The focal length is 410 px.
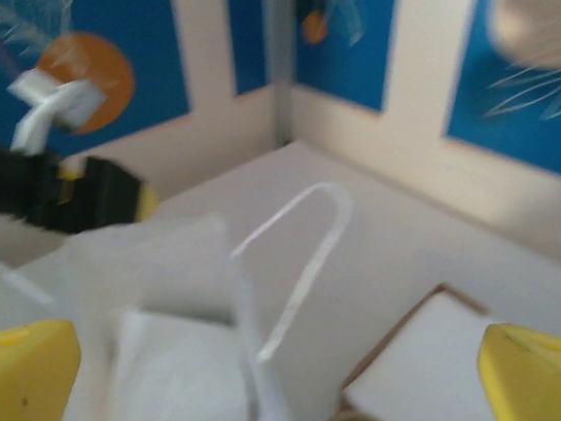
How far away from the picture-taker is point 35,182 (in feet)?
0.950

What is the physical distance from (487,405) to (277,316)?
0.264 meters

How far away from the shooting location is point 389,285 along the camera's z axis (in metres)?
0.601

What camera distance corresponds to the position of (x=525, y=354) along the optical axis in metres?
0.080

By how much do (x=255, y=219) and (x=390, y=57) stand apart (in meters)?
0.375

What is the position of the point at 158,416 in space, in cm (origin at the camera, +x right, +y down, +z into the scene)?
(-9.0, 15.1, 29.8)

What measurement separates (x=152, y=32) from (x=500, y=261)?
2.240ft

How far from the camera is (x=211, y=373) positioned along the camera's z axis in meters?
0.328

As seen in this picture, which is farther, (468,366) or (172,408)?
(468,366)

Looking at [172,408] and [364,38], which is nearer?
[172,408]

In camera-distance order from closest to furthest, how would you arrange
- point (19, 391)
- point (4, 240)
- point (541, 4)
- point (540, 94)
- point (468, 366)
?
point (19, 391), point (468, 366), point (541, 4), point (540, 94), point (4, 240)

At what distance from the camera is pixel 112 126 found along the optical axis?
70.7 cm

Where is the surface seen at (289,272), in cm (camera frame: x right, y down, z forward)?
(1.4, 9.5, 62.8)

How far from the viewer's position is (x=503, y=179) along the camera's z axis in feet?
2.130

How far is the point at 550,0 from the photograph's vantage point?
19.90 inches

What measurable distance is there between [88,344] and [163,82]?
55.7 cm

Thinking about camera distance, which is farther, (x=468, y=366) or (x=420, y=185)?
(x=420, y=185)

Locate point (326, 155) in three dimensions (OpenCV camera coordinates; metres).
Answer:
(0.104, -0.123, 0.910)

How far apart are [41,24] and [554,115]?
29.05 inches

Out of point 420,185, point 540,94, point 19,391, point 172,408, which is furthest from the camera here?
point 420,185

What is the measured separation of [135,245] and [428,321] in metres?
0.355

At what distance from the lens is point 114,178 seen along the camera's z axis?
0.314m

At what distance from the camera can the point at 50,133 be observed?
64.1cm
